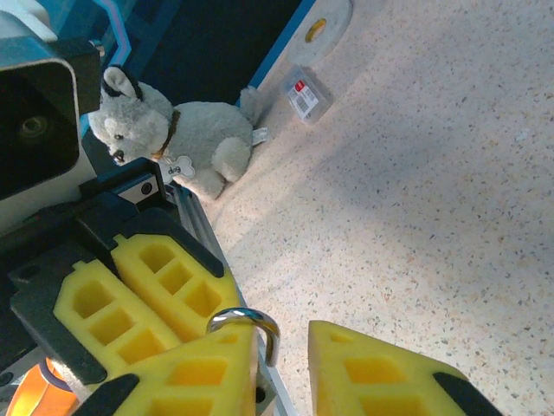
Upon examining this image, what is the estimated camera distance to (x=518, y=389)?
189 millimetres

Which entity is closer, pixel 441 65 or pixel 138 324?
pixel 138 324

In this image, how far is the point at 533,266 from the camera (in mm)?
206

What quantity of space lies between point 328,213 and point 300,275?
0.070 m

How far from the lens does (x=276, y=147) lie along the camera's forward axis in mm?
483

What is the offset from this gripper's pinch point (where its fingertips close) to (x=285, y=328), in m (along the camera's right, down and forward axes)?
(0.006, 0.082, 0.243)

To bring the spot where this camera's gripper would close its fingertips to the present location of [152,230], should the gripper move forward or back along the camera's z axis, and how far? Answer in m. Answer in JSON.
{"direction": "forward", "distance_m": 0.031}

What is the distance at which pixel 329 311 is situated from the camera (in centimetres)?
30.6

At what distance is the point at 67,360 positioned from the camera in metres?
0.090

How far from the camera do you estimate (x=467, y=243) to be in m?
0.241

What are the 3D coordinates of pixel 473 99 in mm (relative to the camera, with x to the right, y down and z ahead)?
(164, -94, 282)

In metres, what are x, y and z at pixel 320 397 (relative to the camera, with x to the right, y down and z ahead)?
(0.009, 0.038, 0.069)

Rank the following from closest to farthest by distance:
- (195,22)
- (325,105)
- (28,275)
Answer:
(28,275) → (325,105) → (195,22)

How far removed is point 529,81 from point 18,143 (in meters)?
0.317

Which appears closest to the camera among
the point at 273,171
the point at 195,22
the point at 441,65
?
the point at 441,65

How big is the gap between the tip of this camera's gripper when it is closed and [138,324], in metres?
0.044

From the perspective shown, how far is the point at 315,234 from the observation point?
0.357m

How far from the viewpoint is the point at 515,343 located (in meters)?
0.198

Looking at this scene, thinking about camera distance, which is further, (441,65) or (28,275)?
(441,65)

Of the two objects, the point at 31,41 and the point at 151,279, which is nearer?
the point at 31,41

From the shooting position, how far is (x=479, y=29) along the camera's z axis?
0.998 feet

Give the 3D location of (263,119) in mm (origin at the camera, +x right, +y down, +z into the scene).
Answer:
(-24, -148, 546)

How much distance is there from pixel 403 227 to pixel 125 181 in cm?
22.0

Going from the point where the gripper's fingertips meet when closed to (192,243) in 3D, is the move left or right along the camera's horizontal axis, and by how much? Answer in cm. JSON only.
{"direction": "left", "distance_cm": 3.3}

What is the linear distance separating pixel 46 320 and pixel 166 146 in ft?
1.328

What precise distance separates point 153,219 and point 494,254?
217 millimetres
